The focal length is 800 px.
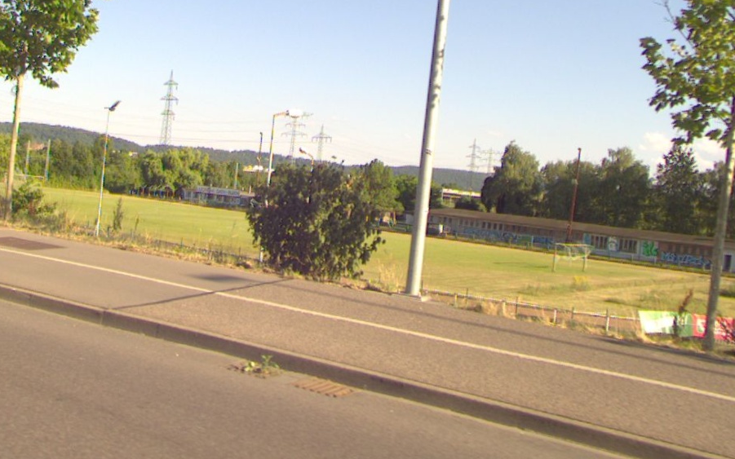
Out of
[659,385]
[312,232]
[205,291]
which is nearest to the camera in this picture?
[659,385]

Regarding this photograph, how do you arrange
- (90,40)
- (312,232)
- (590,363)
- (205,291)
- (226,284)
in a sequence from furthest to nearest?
(90,40) > (312,232) > (226,284) > (205,291) > (590,363)

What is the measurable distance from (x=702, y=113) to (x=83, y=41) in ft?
34.9

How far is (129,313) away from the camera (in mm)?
8024

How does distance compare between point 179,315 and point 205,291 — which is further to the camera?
point 205,291

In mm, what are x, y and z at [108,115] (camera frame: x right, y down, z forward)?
(-18907, -7988, 56701)

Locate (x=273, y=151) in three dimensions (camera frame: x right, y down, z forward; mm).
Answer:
(-2831, -2231, 23681)

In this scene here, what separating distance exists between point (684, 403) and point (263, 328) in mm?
3840

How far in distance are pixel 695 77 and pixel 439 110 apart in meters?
3.41

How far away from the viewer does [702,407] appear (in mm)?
7281

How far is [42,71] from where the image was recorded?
15.4 m

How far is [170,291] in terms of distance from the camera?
9586mm

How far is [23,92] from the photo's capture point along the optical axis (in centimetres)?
1547

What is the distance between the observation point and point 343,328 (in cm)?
871

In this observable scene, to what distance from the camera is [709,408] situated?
7256mm

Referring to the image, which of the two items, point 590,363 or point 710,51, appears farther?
point 710,51

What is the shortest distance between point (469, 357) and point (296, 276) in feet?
14.6

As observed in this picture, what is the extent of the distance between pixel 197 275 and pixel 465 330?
12.7 ft

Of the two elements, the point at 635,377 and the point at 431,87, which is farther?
the point at 431,87

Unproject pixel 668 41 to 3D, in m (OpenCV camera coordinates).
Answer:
(4.34, -2.66, 12.29)

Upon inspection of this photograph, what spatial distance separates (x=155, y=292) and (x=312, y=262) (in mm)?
4065

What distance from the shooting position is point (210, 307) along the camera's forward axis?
8879 mm

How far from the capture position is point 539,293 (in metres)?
55.5
